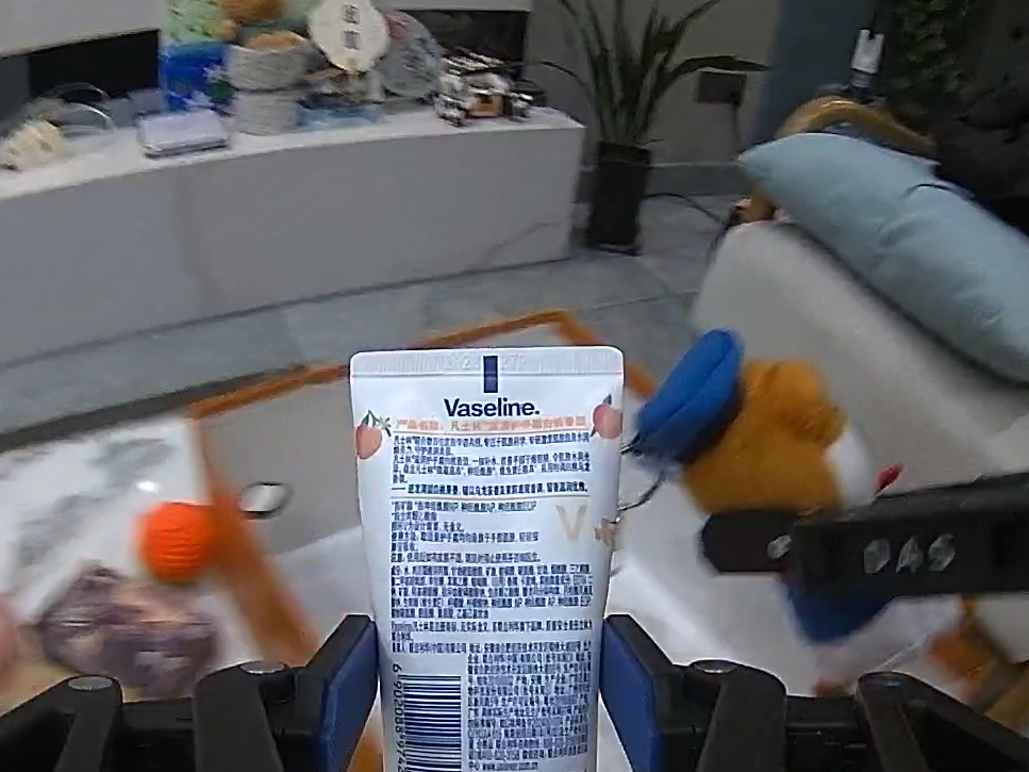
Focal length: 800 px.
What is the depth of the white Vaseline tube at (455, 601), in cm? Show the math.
Actual size ≈ 3.9 cm
Edges: (374, 604), (606, 597)
Size in the image = √((606 - 374)² + (604 - 597)²) = 232 px
Distance from the camera = focal length · actual size / size in the image = 800 · 3.9 / 232 = 13.4 cm
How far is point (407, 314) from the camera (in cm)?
136.3
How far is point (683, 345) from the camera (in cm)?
137.5
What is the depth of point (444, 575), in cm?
13.1
